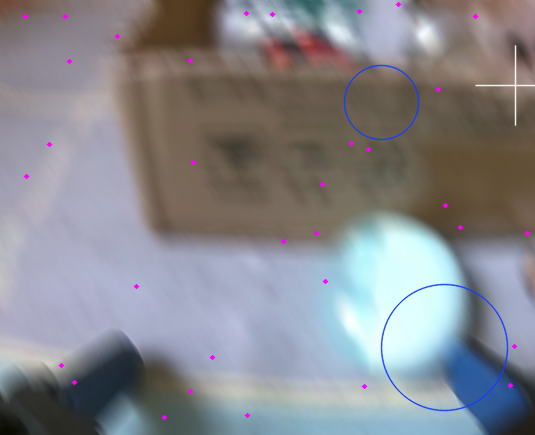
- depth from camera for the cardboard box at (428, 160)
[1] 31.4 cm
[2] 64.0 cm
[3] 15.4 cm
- 3
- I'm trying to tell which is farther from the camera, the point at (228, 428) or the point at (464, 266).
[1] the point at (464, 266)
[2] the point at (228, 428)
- 1
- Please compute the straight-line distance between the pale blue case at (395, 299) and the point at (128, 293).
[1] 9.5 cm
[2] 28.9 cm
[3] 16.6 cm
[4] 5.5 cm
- 1
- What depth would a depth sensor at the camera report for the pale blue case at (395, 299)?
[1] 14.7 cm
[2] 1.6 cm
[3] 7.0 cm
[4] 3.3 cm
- 1
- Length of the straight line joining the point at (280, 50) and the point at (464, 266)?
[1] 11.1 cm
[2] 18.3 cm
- 1
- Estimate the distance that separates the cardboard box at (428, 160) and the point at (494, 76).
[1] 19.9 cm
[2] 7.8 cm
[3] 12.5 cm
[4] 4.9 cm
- 2
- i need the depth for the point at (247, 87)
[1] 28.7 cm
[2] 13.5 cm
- 2
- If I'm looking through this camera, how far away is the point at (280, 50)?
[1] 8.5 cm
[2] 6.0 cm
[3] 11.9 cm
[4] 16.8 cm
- 4
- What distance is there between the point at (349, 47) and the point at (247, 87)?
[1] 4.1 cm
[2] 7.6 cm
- 2
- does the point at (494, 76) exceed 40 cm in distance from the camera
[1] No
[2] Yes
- 1
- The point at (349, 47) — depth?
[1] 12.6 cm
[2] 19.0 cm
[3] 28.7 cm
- 2
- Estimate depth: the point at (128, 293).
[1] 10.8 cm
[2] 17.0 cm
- 2
